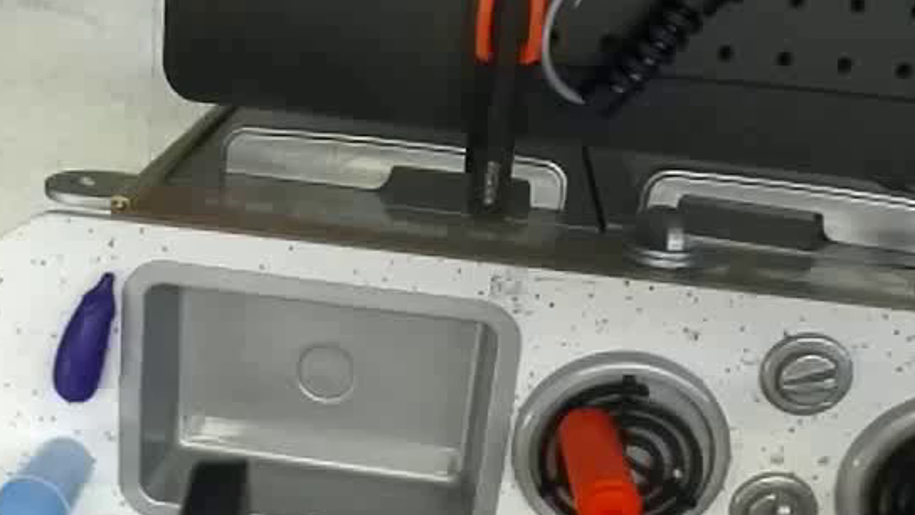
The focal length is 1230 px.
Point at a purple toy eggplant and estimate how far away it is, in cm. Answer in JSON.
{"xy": [78, 367], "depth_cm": 77.9}
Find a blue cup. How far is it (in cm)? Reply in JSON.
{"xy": [39, 493], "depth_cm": 76.5}
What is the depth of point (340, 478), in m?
0.870
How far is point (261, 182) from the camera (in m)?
0.855
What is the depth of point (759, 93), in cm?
55.1
